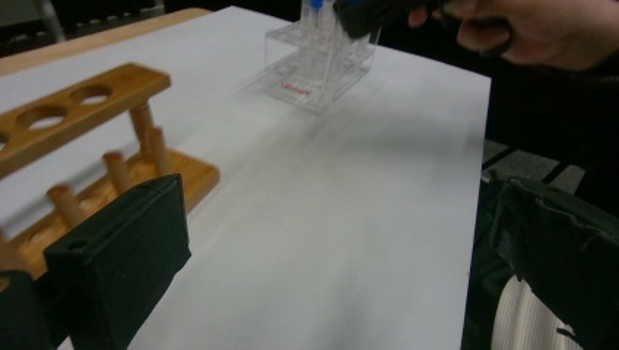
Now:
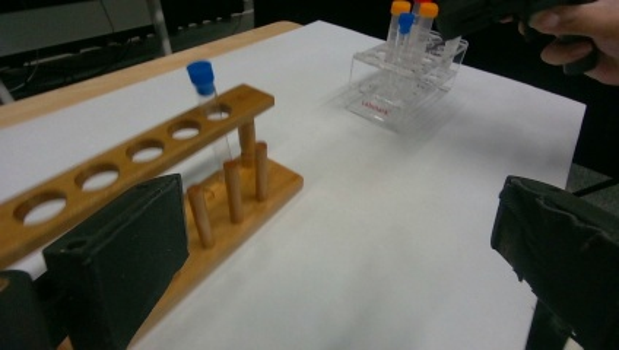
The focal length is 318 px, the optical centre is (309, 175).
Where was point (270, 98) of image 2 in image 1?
[165, 78]
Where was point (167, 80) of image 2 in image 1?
[44, 72]
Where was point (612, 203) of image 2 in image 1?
[515, 171]
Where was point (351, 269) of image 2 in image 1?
[280, 263]
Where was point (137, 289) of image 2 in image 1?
on the gripper
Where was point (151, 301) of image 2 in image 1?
on the gripper
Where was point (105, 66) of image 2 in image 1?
out of view
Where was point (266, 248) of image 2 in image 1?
hidden
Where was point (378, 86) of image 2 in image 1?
[297, 67]
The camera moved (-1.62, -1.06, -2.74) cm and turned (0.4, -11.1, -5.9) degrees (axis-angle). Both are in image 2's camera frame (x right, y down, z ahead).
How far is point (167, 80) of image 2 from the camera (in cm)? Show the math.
Match in image 1: (44, 72)
Lens distortion: small
Corrected for the turn = (44, 72) rotated by (-0.4, 11.1, 5.9) degrees = (145, 66)
Disparity in x = 145 - 167 = -22 px
Pixels from centre = 145 - 309 = -164 px
Depth = (focal length × move right - pixels from centre × move ahead) / disparity = (318 × (-1.62) - (-164) × (-2.74)) / (-22) = (-515.16 - 449.36) / (-22) = -964.52 / (-22) = 43.8 cm
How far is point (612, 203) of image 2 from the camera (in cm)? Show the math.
Match in image 1: (515, 171)
Lens distortion: small
Corrected for the turn = (515, 171) rotated by (-0.4, 11.1, 5.9) degrees = (615, 201)
Disparity in x = 615 - 612 = 3 px, too small to triangulate
Depth ≈ 111.6 cm
